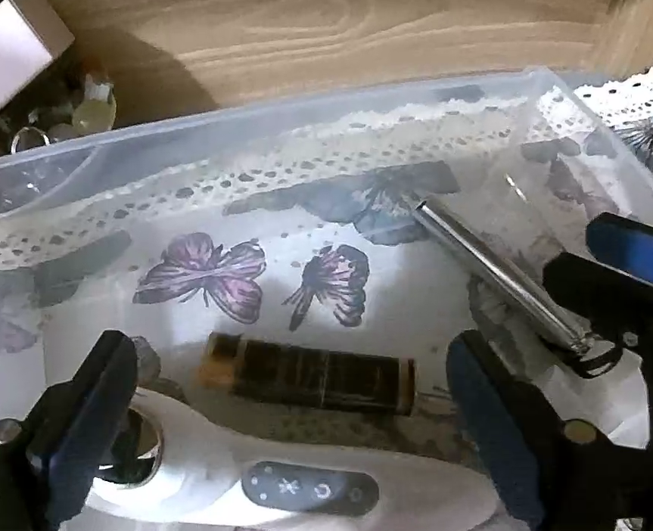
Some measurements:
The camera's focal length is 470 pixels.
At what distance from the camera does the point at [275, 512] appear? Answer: Approximately 0.125 m.
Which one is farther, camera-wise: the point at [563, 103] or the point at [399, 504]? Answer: Probably the point at [563, 103].
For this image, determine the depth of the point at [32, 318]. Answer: Roughly 0.169 m from the viewpoint.
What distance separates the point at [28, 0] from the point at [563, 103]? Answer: I'd say 0.242 m.
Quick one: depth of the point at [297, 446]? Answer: About 0.141 m.
